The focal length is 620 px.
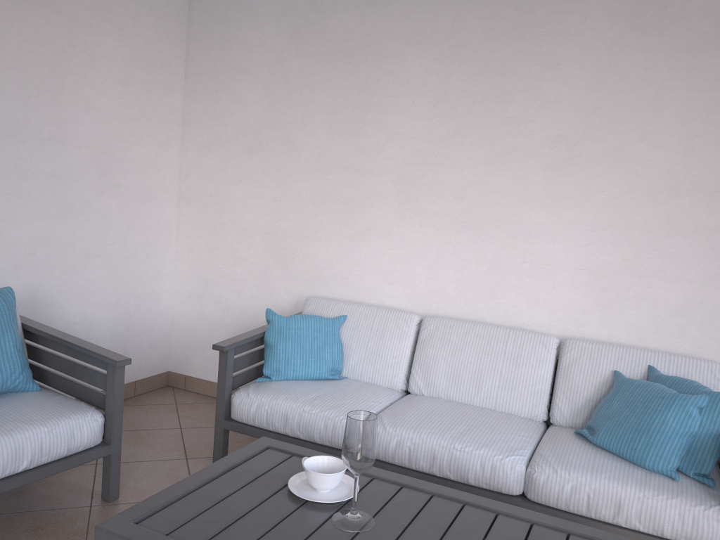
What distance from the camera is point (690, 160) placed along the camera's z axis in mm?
2722

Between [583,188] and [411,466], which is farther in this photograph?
[583,188]

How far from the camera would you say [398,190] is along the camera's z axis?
130 inches

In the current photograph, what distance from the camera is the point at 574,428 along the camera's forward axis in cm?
268

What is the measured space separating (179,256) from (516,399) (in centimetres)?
228

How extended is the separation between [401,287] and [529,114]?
3.56 ft

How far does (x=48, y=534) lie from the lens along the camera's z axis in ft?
7.43

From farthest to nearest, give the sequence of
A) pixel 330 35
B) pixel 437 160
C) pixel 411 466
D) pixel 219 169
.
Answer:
pixel 219 169, pixel 330 35, pixel 437 160, pixel 411 466

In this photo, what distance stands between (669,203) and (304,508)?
2.10 meters

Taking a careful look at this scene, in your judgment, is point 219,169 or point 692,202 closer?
point 692,202

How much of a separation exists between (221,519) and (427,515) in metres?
0.54

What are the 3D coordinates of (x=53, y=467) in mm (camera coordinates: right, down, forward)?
(-1120, 721, 2280)

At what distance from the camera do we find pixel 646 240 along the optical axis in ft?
9.23

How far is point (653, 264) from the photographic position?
2.81 m

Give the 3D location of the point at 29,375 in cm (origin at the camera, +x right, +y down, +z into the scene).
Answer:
(-134, 43, 253)

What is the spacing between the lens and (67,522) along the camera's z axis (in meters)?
2.35

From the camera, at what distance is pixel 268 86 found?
11.8 ft

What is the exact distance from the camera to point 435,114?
10.5 ft

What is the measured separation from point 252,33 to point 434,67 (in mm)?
1155

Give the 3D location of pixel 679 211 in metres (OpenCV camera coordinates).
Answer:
(1.41, -0.26, 2.75)

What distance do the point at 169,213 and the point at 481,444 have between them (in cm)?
244

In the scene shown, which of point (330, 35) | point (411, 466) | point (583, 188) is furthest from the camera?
point (330, 35)
